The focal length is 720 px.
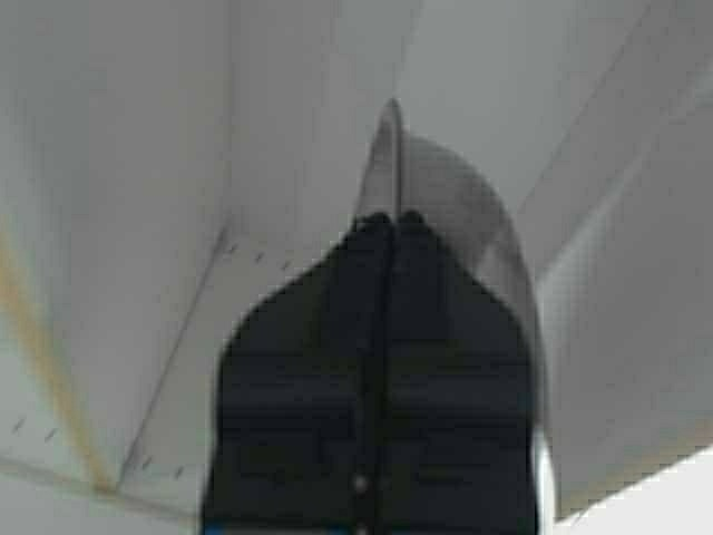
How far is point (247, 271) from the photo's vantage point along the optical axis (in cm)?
69.5

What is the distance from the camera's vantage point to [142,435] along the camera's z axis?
605 millimetres

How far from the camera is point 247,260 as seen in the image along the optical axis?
2.303 feet

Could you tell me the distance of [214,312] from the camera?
2.199ft
